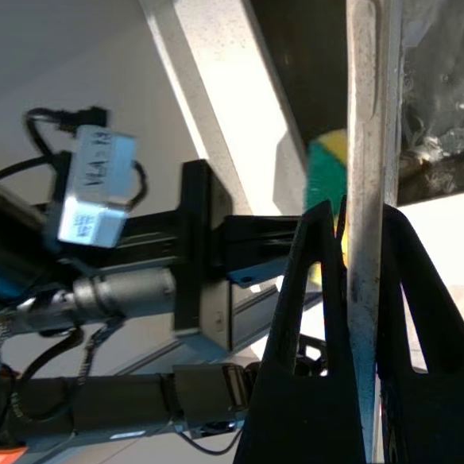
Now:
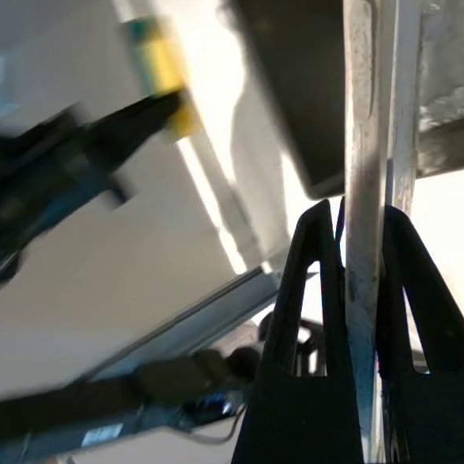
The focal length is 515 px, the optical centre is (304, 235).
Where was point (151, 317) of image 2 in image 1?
[166, 330]
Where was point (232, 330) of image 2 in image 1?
[244, 347]
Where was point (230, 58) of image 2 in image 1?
[256, 85]
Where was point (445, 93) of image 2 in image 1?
[457, 125]
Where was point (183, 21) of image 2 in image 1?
[212, 51]
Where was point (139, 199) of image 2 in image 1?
hidden
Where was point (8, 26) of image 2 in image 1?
[48, 50]
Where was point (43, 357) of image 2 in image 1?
[60, 364]
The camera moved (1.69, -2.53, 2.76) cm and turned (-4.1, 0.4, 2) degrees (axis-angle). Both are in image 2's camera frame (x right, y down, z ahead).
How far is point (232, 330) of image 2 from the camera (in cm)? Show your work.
Same point in image 1: (244, 347)
Lens distortion: small
With the camera's turn undone = (244, 347) rotated by (4.1, -0.4, -2) degrees = (244, 311)
Shift in y = 311 - 330 = -19 px
Pixels from centre = 311 - 235 = 76 px
Depth = (focal length * move down - pixels from centre * move ahead) / shift = (515 * (-2.53) - 76 * 2.76) / (-19) = (-1302.95 - 209.76) / (-19) = -1512.71 / (-19) = 79.6 cm
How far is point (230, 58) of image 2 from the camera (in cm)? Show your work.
Same point in image 1: (256, 85)
Lens distortion: small
With the camera's turn undone = (256, 85) rotated by (4.1, -0.4, -2) degrees = (245, 46)
Shift in x = 245 - 230 = 15 px
Pixels from centre = 245 - 304 = -59 px
Depth = (focal length * move right - pixels from centre * move ahead) / shift = (515 * 1.69 - (-59) * 2.76) / 15 = (870.35 - (-162.84)) / 15 = 1033.19 / 15 = 68.9 cm
